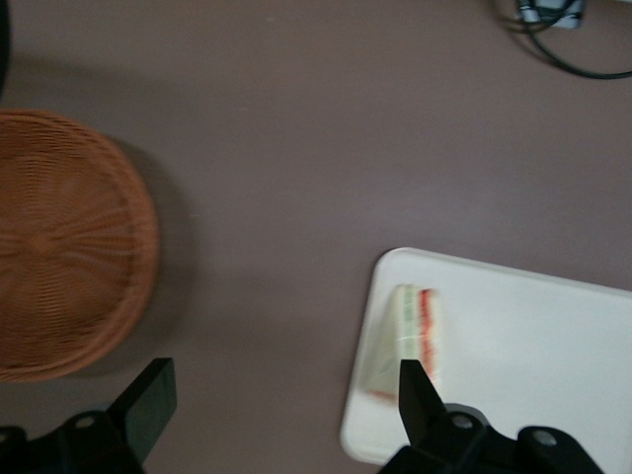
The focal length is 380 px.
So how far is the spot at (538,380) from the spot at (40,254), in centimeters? About 62.0 centimeters
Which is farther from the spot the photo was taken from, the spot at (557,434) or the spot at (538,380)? The spot at (538,380)
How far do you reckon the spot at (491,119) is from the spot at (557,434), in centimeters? About 44.5 centimeters
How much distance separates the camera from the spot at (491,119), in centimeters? About 46.5 centimeters
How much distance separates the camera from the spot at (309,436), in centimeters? About 47.2 centimeters
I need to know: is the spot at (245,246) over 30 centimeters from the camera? Yep
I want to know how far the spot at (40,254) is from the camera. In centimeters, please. About 44.5 centimeters
